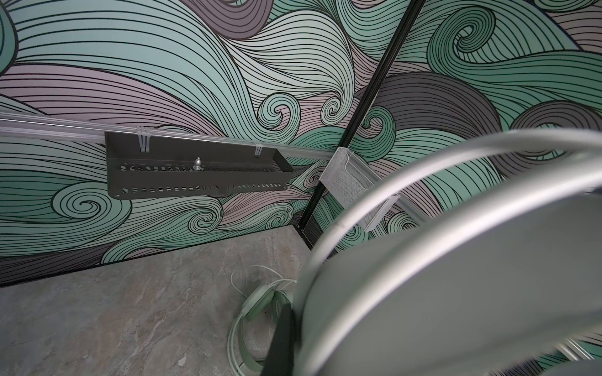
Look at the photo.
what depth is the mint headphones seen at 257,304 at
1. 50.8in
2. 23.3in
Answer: 2
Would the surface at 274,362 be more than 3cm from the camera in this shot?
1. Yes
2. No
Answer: 1
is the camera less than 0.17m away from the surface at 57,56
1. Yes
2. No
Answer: 2
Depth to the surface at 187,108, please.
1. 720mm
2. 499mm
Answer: 2
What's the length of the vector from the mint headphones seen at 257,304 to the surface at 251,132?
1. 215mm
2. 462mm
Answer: 2
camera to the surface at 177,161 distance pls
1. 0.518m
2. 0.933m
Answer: 1
